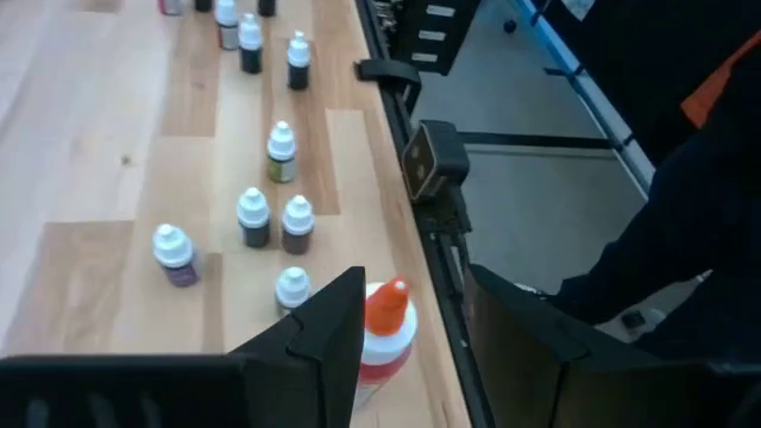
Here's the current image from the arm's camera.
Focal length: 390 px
Under the rule 'ignore the bottle at <173, 250> unless it is the nearer of it and the orange-red cap at <384, 303> to the lens', is the bottle at <173, 250> ignored? Format: JSON
=> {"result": "yes"}
Which direction, left or right, is a sideways-moving arm going if it passes over the orange-red cap at <384, 303> before the bottle at <173, 250>? Format: JSON
=> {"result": "left"}
Between the bottle at <173, 250> and the orange-red cap at <384, 303>, which has the larger pixel column number, counting from the image's left edge: the orange-red cap at <384, 303> or the bottle at <173, 250>? Format: JSON
=> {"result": "the orange-red cap"}
Were the two exactly the same model, which would appear bigger in this gripper's view, the orange-red cap at <384, 303> or the bottle at <173, 250>? Format: JSON
=> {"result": "the orange-red cap"}
